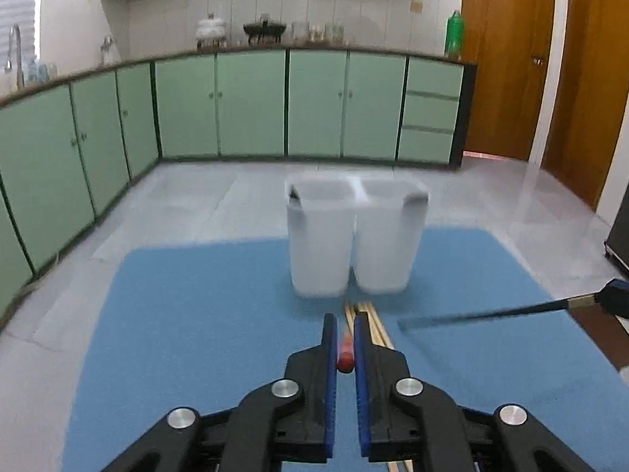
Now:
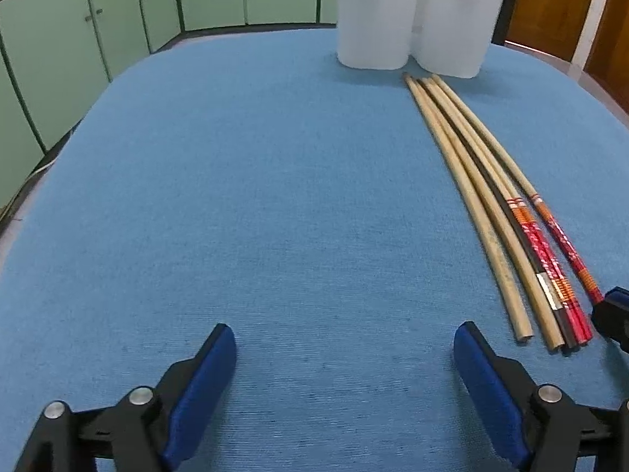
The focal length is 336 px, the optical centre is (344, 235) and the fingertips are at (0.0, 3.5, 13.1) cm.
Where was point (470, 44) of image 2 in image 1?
[398, 266]
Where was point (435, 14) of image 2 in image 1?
[367, 246]
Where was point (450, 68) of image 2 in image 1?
[383, 285]
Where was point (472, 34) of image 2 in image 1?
[399, 258]
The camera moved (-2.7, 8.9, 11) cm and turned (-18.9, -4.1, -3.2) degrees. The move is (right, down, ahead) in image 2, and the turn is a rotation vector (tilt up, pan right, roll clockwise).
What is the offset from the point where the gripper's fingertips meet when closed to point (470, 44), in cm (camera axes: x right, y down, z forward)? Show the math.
Same point in image 1: (398, 266)
Lens distortion: too large to triangulate
Estimated depth ≈ 25.0 cm
Right of the camera ≈ 11.3 cm
Down from the camera ≈ -17.1 cm
From the fingertips = (right, down, depth) - fingertips = (11.3, -17.1, 25.0) - (0.0, 3.5, 13.1) = (11.3, -20.6, 11.9) cm
Would the fingertips close on that exact spot? no
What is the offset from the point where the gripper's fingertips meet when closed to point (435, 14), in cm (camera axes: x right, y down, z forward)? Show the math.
Same point in image 1: (367, 246)
Lens distortion: too large to triangulate
Estimated depth ≈ 23.5 cm
Right of the camera ≈ 7.8 cm
Down from the camera ≈ -19.0 cm
From the fingertips = (right, down, depth) - fingertips = (7.8, -19.0, 23.5) - (0.0, 3.5, 13.1) = (7.8, -22.5, 10.4) cm
Would the fingertips close on that exact spot? no
